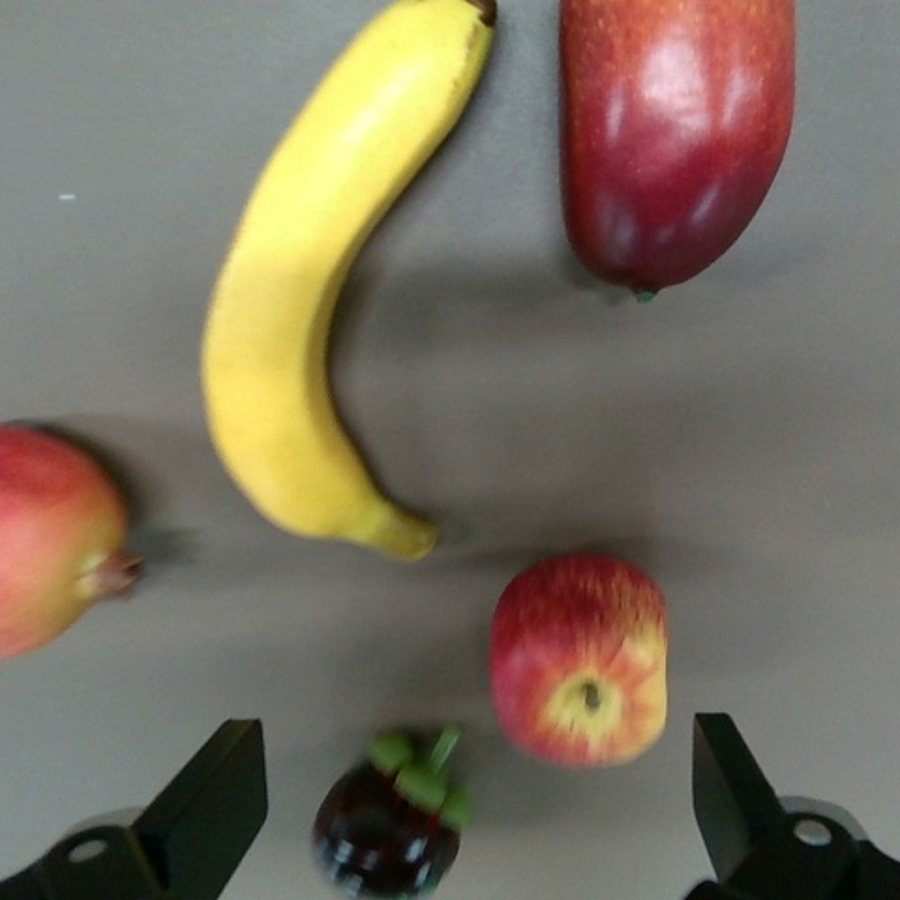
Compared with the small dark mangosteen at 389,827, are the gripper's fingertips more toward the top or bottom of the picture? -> The gripper's fingertips are nearer the top of the picture than the small dark mangosteen at 389,827.
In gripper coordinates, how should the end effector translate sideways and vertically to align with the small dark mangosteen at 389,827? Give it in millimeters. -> You'd move 47 millimeters left and 98 millimeters down.
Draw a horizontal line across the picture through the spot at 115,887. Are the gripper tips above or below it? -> The gripper tips appear above the spot at 115,887 in the picture.
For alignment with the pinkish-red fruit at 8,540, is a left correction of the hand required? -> Yes
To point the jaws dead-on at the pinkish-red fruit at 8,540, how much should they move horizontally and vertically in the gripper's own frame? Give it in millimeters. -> It's 153 millimeters left and 31 millimeters up.
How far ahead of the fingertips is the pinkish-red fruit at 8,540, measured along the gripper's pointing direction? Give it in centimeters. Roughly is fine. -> About 6 centimeters, forward only.
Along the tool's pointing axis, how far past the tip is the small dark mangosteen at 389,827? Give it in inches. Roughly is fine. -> 5 inches along the approach axis.
